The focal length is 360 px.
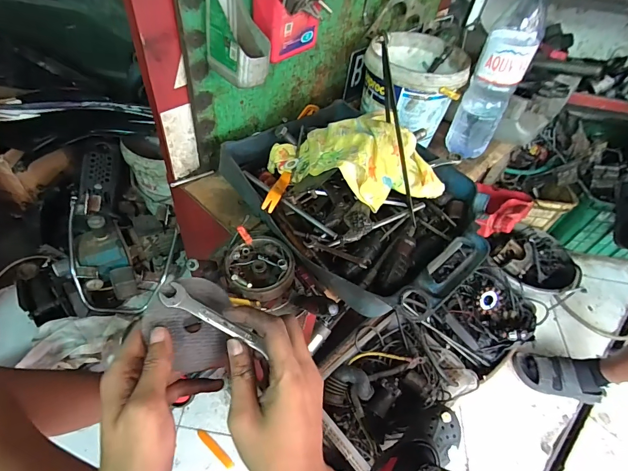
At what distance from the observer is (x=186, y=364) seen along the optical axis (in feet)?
0.922

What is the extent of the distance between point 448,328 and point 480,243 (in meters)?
0.638

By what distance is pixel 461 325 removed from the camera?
114.4 cm

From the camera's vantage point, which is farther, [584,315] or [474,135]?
[584,315]

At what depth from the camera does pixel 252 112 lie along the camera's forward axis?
733 mm

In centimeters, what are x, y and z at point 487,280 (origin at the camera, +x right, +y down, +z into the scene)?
(59.5, 16.0, 126.9)

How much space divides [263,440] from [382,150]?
50.4 cm

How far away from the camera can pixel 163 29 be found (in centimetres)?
53.1

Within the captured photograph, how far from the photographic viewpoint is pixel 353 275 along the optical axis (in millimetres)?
571

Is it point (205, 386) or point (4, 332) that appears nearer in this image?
point (205, 386)

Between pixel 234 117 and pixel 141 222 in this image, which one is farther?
pixel 141 222

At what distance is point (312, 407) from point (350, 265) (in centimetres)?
31.4

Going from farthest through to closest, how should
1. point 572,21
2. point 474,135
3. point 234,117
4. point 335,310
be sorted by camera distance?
point 572,21 > point 474,135 > point 234,117 > point 335,310

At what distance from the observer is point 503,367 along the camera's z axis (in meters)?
1.212

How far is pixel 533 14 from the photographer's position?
27.44 inches

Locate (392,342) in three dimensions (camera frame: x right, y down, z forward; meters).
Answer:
(0.235, 0.328, 1.079)

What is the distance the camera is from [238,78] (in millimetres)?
541

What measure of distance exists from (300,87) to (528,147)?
132.9 centimetres

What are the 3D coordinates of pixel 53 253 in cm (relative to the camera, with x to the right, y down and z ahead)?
(-93.7, 6.7, 121.7)

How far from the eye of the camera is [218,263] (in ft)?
1.868

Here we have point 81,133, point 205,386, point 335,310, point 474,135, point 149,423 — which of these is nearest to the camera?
point 149,423

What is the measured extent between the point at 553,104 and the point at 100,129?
1330 mm

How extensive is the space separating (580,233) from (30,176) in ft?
7.427
